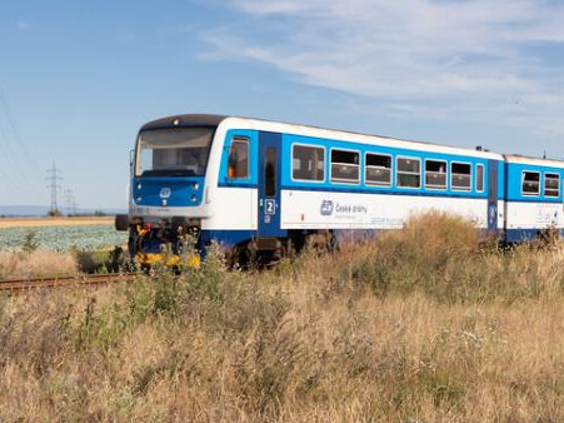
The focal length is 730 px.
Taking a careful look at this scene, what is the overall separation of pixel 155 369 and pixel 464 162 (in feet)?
39.4

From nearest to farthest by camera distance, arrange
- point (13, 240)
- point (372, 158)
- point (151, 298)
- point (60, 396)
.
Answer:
point (60, 396)
point (151, 298)
point (13, 240)
point (372, 158)

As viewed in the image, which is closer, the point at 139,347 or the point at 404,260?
the point at 139,347

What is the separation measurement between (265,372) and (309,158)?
785 centimetres

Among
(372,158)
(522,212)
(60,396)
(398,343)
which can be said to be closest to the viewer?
(60,396)

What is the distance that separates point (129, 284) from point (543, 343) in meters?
4.25

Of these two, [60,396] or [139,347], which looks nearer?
[60,396]

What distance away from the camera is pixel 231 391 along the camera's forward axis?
5.17m

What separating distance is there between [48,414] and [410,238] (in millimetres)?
7422

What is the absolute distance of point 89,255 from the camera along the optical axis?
44.8ft

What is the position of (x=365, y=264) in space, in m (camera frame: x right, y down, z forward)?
(1.10, 0.70, 9.58)

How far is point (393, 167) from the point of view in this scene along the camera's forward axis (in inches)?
557

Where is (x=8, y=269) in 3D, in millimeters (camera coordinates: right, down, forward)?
(-3921, 831, 10561)

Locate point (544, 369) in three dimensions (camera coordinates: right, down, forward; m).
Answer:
(2.04, 1.23, 5.62)

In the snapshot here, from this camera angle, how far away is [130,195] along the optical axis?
12026 mm

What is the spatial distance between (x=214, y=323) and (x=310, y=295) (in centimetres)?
194

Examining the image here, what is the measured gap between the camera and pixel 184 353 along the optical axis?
5.54 m

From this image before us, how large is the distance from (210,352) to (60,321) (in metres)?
1.40

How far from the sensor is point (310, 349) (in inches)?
222

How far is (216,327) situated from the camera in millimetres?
6176

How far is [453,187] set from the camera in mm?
15557

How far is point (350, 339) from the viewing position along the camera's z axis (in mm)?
5888

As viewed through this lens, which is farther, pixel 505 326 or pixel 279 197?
pixel 279 197
